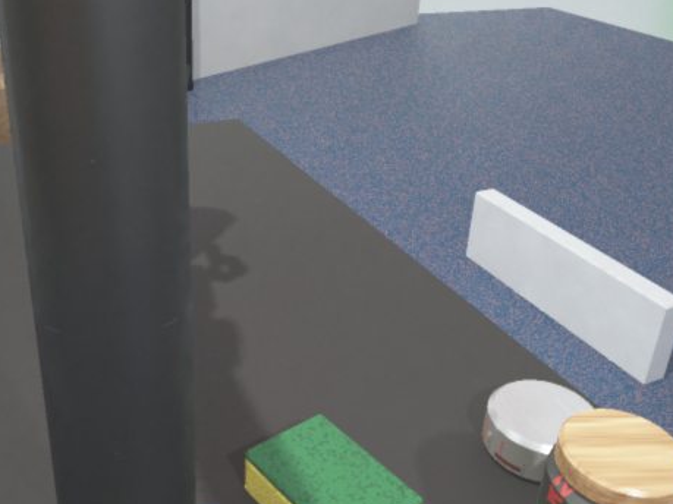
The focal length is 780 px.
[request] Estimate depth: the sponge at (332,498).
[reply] 50.2 cm
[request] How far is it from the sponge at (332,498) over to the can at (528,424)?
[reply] 16.7 cm
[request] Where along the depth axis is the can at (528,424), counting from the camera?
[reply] 58.0 cm
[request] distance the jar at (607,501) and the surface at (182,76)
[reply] 27.8 cm
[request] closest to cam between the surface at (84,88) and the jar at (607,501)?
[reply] The surface at (84,88)
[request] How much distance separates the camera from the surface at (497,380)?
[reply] 68.4 cm
